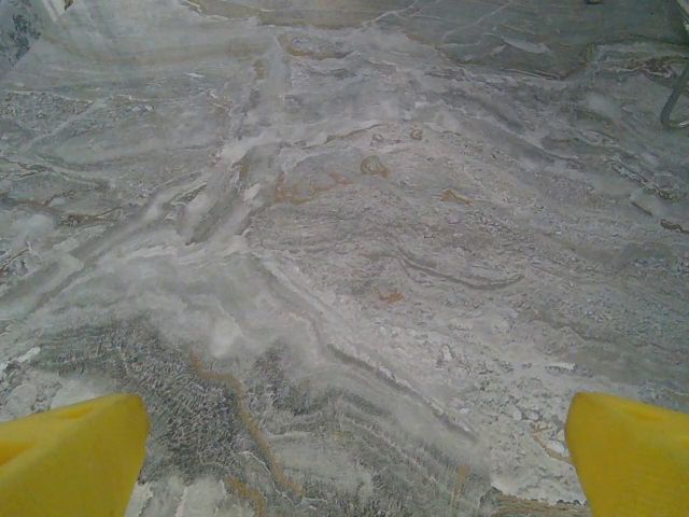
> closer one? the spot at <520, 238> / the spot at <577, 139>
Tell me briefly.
Looks like the spot at <520, 238>.
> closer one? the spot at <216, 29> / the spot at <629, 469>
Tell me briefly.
Looks like the spot at <629, 469>.
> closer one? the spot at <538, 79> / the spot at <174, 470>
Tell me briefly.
Looks like the spot at <174, 470>.
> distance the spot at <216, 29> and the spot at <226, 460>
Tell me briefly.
About 283 millimeters apart.
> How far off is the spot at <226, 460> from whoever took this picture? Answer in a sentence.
It's about 135 millimeters away.
